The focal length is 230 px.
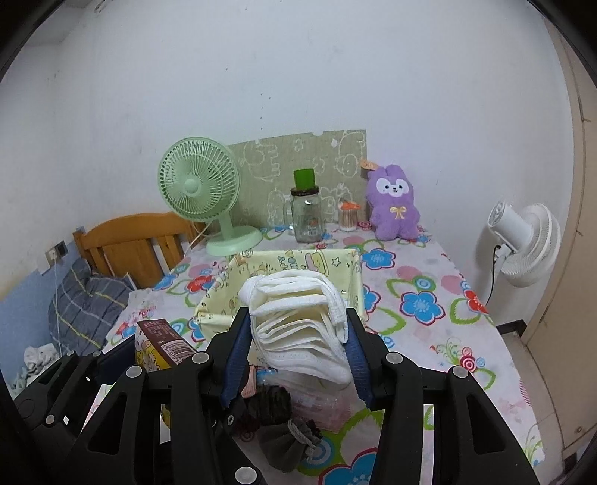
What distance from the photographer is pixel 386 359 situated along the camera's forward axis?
7.4 cm

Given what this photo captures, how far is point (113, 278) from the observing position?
83.4cm

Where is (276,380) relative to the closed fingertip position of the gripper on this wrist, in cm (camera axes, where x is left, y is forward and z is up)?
(2.6, 12.9, -12.0)

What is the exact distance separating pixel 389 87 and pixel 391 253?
476 mm

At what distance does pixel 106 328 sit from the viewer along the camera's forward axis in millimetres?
641

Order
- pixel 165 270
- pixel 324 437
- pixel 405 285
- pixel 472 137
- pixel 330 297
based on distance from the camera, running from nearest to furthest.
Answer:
pixel 330 297 → pixel 324 437 → pixel 405 285 → pixel 472 137 → pixel 165 270

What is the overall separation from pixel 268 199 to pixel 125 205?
2.115 ft

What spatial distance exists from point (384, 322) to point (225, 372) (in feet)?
1.000

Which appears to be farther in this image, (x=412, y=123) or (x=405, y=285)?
(x=412, y=123)

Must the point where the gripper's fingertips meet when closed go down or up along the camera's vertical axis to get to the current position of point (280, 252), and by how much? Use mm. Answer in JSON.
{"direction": "up", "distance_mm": 42}

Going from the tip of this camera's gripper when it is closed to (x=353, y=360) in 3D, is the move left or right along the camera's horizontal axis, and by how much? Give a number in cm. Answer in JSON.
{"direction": "right", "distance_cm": 2.3}

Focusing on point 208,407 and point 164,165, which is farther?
point 164,165

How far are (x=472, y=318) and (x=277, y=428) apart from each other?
0.330 metres

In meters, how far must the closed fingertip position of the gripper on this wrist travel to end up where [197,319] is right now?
0.166

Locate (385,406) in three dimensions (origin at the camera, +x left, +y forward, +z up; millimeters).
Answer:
(-31, 63, -52)

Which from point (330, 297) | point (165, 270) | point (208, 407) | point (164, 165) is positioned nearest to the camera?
point (208, 407)

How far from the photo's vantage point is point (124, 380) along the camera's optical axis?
0.056 metres

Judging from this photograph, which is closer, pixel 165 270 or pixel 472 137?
pixel 472 137

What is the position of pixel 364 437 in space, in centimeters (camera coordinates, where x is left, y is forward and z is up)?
(-7.2, 17.8, -19.2)

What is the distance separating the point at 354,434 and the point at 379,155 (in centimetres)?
65.7

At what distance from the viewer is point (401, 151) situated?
57.6 cm

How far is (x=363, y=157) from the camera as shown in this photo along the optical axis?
1.982 feet

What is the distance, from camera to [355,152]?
60.1 cm

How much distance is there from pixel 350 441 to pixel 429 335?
0.190 metres

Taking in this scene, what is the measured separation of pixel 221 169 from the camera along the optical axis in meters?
0.463

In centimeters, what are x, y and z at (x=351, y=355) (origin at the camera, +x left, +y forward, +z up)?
(-2.4, 9.3, -4.4)

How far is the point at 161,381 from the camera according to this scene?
0.064 m
